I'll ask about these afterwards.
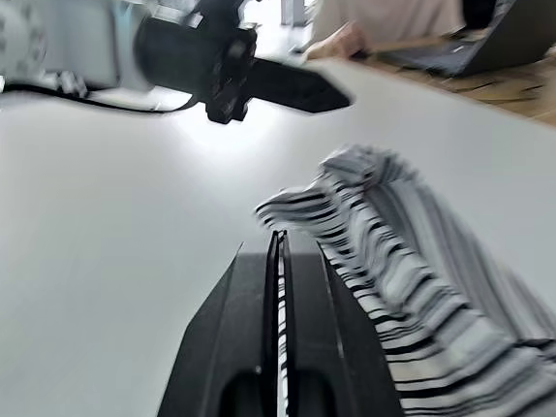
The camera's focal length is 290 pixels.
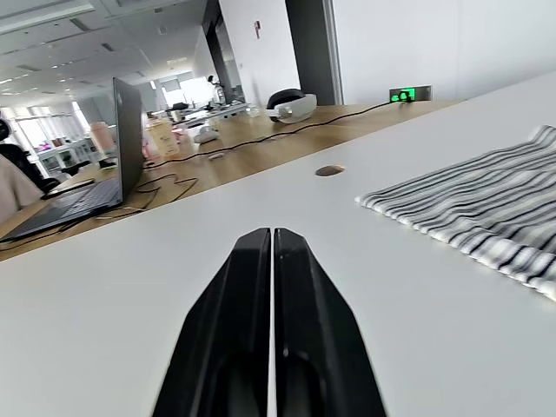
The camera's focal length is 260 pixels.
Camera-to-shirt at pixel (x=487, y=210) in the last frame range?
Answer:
239 millimetres
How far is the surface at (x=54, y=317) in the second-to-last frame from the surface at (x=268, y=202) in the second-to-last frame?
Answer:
182 millimetres
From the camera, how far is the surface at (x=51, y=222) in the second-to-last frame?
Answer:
286 millimetres
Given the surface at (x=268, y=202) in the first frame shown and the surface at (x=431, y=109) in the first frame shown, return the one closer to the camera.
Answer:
the surface at (x=268, y=202) in the first frame shown
